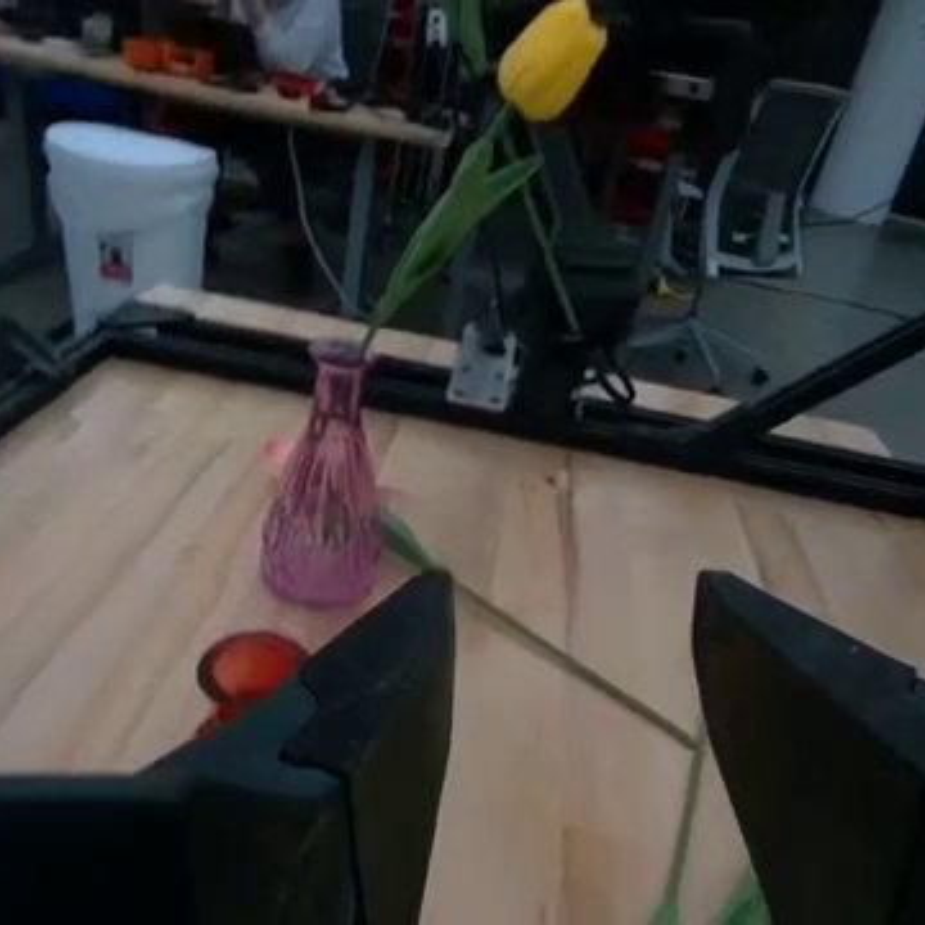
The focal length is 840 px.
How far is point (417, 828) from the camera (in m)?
0.08
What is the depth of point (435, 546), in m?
0.55
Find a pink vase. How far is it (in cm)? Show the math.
Location: (325, 540)
Edge pixels: (322, 343), (322, 605)
Size in the image = 605 - 343 = 262 px
Real size ≈ 14.8 cm
Depth = focal length * real size / size in the image = 840 * 14.8 / 262 = 47.5 cm
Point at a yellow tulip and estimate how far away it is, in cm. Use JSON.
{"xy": [546, 65], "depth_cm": 32.4}
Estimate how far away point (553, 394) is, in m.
0.69
